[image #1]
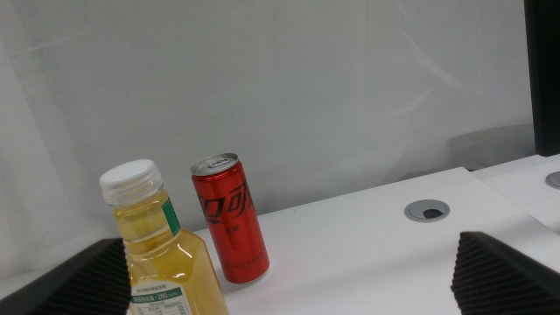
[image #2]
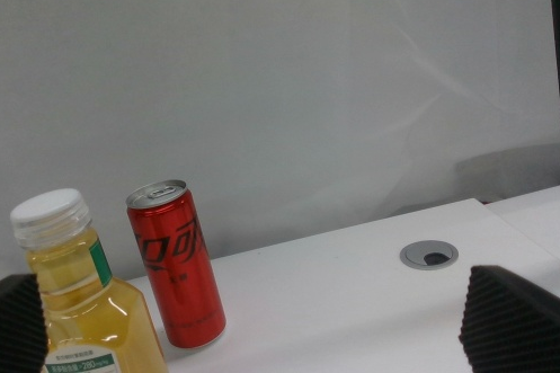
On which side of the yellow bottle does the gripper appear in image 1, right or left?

right

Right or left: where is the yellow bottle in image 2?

left

